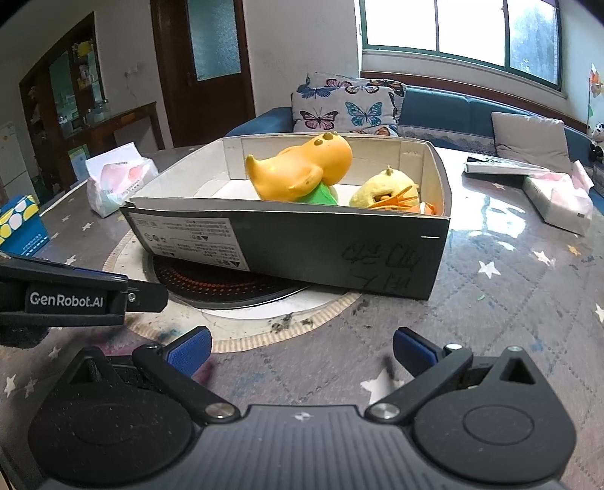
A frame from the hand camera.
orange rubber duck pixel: (302,170)
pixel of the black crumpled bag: No black crumpled bag visible.
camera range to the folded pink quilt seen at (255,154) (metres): Not in view.
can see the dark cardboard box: True.
